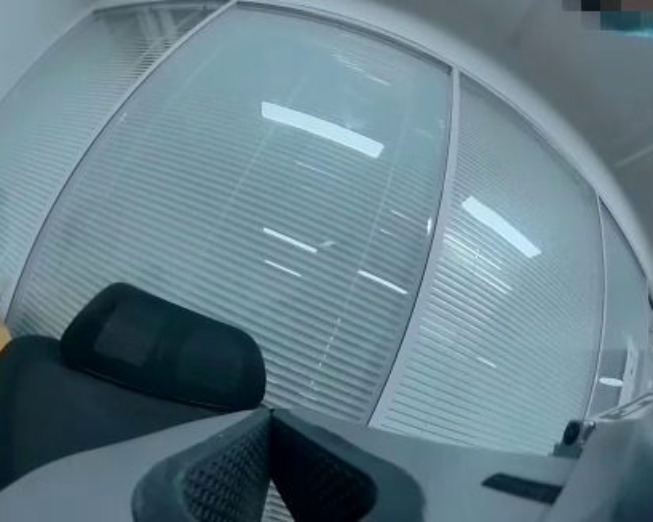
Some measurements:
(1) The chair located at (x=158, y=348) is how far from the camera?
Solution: 12.0 in
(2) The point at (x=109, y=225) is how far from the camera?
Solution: 18.5 in
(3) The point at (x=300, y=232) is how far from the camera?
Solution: 23.6 in
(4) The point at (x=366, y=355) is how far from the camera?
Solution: 22.2 in
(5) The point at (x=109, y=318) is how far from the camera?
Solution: 10.1 in
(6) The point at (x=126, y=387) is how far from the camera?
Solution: 9.9 in
